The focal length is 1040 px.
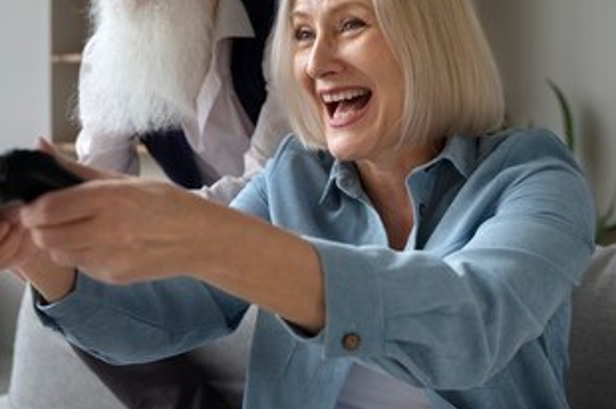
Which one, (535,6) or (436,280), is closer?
(436,280)

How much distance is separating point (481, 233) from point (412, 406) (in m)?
0.25

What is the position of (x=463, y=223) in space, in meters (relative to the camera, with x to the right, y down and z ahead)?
(0.17, 0.02, 1.17)

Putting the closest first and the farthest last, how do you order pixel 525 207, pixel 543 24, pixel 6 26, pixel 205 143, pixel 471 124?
pixel 525 207
pixel 471 124
pixel 205 143
pixel 543 24
pixel 6 26

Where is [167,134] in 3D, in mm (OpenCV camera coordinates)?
(-294, -148, 2193)

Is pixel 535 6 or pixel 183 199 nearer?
pixel 183 199

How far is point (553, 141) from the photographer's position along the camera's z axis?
1.24 meters

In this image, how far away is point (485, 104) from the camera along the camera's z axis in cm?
128

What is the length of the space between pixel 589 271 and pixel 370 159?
49 cm

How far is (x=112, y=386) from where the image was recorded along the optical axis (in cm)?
181

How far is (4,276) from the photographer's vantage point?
15.2 feet

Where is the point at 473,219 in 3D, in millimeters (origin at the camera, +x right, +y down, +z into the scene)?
(185, 17, 1162)

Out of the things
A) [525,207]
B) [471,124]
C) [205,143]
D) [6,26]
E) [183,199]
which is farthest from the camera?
[6,26]

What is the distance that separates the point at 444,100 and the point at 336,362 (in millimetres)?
339

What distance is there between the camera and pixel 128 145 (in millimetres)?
2261

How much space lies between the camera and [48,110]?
179 inches

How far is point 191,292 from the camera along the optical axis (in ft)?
3.85

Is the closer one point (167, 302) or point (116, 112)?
point (167, 302)

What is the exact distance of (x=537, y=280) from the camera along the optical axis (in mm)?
960

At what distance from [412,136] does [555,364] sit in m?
0.32

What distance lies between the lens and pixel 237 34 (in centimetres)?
215

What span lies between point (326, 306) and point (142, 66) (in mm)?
1501

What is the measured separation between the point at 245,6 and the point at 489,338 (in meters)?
1.42
